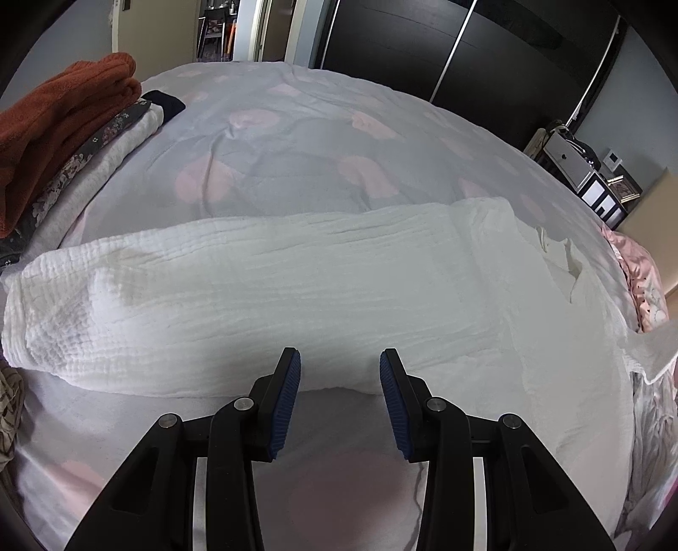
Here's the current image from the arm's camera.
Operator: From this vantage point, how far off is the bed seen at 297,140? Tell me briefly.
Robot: I'd estimate 278 mm.
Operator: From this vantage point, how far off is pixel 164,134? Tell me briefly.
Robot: I'd estimate 248 mm.
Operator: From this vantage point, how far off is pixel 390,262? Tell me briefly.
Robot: I'd estimate 206 mm.
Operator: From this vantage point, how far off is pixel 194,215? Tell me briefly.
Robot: I'd estimate 190 mm.
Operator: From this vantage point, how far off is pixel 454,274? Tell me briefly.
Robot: I'd estimate 213 mm.
